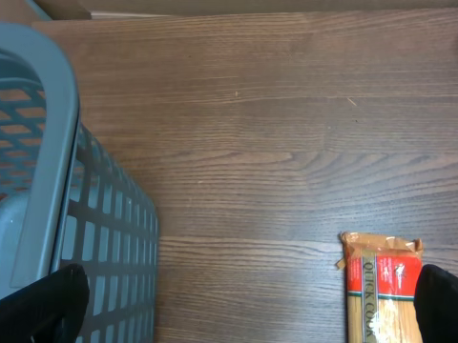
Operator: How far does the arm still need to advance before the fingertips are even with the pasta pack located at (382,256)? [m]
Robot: around 0.209 m
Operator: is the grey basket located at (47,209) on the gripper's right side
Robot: no
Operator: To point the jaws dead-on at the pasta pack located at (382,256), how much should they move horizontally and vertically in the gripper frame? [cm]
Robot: right: 15.7 cm / down: 17.4 cm
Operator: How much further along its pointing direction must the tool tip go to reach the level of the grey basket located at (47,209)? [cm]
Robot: around 5.5 cm
